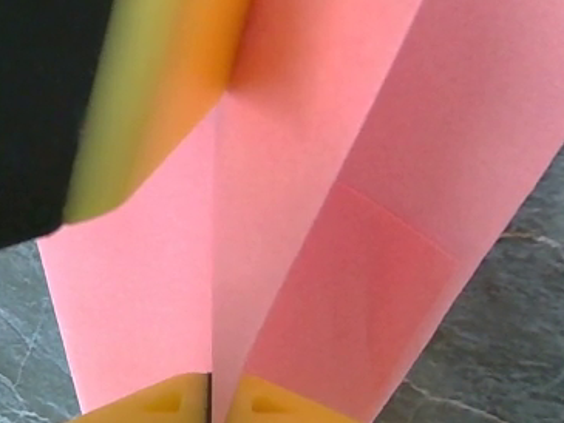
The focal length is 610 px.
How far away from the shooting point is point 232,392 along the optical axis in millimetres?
84

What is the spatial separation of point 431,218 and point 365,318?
1.8 cm

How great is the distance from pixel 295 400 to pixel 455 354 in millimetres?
25

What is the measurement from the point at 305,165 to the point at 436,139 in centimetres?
1.9

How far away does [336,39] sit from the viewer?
0.084 meters

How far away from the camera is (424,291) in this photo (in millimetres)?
90

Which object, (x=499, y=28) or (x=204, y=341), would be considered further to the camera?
(x=204, y=341)

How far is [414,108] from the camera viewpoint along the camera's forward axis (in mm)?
84

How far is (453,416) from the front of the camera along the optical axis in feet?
0.307

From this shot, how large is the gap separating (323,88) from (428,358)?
0.140 ft

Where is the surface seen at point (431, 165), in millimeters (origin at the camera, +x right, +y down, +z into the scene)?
(20, -6, 85)

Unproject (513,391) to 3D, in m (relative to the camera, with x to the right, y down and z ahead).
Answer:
(0.033, 0.025, 0.091)

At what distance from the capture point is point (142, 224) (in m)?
0.099

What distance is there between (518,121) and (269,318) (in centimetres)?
4.6

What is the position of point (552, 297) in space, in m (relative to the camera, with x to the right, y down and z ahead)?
(0.037, 0.012, 0.087)

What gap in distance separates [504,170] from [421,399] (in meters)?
0.036

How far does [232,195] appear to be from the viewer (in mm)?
94

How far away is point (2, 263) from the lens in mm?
109

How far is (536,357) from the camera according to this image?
0.292 ft
